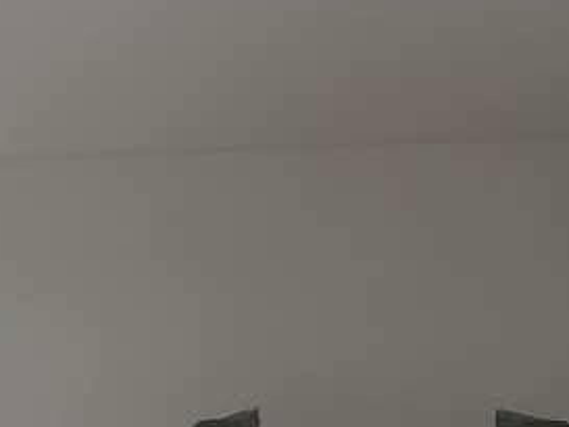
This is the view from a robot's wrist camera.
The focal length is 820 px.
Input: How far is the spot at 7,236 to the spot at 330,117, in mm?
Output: Around 199 mm.
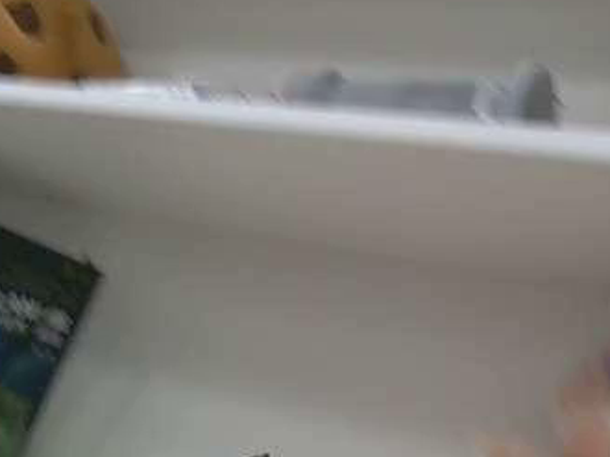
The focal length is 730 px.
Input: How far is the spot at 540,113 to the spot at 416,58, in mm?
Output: Around 309 mm.
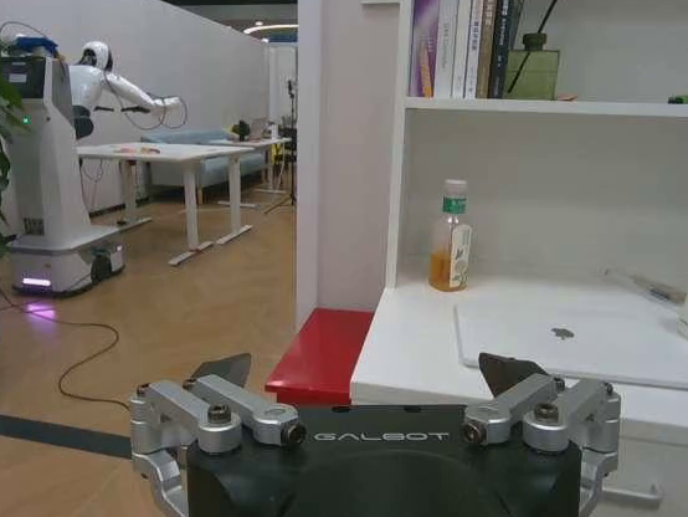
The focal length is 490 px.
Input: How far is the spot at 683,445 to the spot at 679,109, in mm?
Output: Around 497 mm.
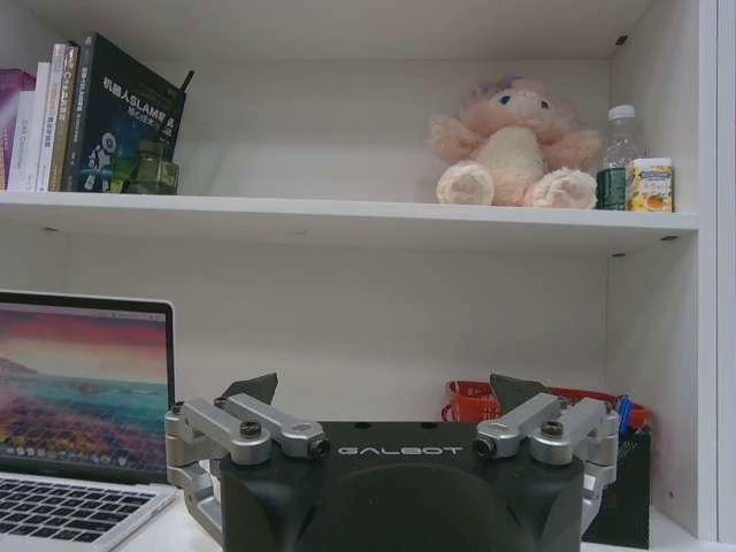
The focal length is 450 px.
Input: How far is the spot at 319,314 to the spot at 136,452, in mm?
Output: Around 362 mm.
